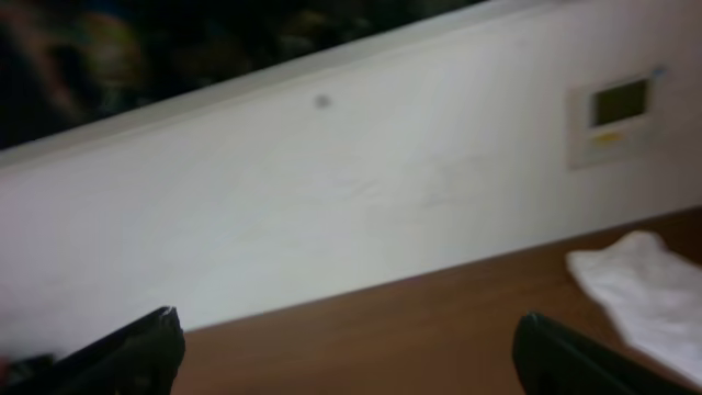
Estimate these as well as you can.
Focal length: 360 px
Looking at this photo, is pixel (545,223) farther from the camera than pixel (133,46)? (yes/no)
yes
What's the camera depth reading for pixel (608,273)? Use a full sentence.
The camera is separated from pixel (608,273) by 49.9 cm.
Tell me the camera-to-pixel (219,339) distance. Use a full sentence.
The camera is separated from pixel (219,339) by 62.6 cm.
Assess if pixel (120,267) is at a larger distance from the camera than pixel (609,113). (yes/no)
yes
